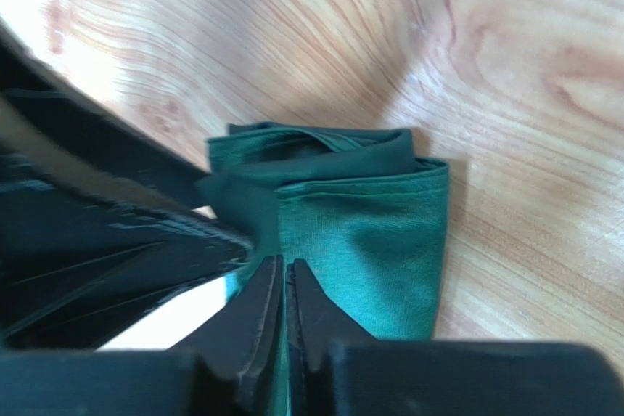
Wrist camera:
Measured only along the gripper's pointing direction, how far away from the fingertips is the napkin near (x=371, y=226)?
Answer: 2.1 cm.
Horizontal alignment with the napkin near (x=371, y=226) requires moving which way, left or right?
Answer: Right.
